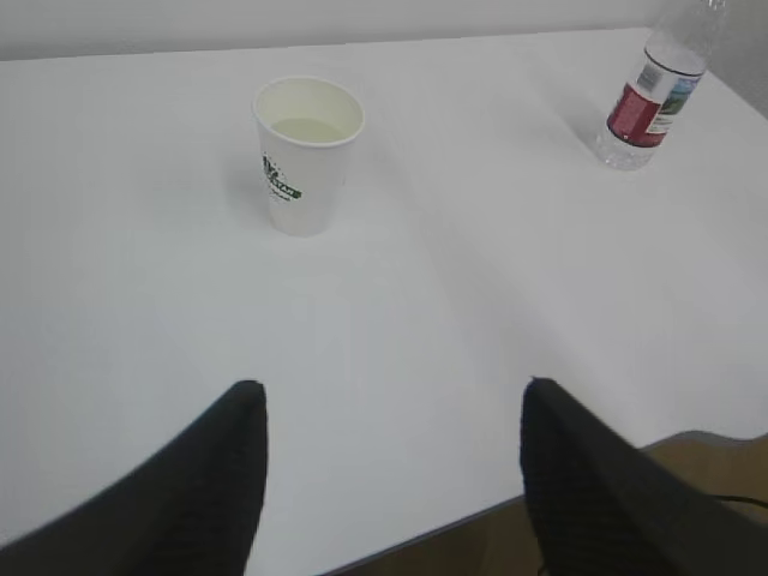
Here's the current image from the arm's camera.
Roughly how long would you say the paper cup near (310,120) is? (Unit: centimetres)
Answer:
close to 12.6 cm
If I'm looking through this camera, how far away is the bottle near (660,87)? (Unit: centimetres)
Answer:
59.4 cm, roughly.
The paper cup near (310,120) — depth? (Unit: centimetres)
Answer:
The camera is 50.1 cm from the paper cup near (310,120).
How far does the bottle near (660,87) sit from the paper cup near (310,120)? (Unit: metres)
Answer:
approx 0.355 m
